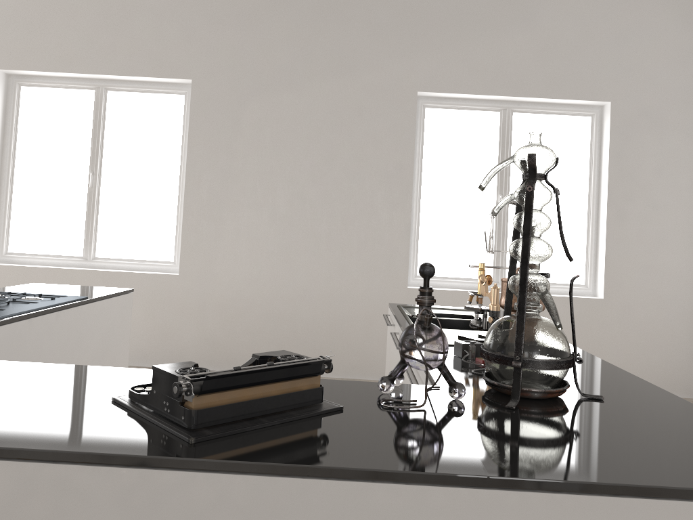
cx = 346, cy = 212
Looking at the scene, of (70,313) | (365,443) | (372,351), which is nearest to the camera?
(365,443)

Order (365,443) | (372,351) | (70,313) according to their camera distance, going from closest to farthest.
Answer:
(365,443) < (70,313) < (372,351)

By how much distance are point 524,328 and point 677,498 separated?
50cm

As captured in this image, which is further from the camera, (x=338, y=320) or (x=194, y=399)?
(x=338, y=320)

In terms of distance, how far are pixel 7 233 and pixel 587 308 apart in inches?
210

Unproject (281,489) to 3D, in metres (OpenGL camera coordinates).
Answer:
(-0.10, -0.44, -0.94)

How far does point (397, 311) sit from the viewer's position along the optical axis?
9.87 feet

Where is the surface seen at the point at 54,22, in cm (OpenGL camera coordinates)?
(-267, 173, -546)

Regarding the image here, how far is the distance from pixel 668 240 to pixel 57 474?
5523 mm

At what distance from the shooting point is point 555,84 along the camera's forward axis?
213 inches

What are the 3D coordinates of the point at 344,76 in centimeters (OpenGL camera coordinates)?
(-2, 123, -542)

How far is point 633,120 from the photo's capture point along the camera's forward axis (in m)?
5.39

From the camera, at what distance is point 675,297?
5.32m

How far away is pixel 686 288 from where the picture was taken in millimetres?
5322

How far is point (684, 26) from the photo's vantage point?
5420 mm

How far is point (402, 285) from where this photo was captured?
534 cm

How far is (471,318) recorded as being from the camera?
3.11 meters

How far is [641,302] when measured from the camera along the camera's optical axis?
5.32m

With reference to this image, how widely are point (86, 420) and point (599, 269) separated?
5148 millimetres

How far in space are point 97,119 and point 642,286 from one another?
5.20 m

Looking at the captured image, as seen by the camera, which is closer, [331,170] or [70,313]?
[70,313]

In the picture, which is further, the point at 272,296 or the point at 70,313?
the point at 272,296

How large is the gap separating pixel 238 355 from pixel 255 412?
435 centimetres
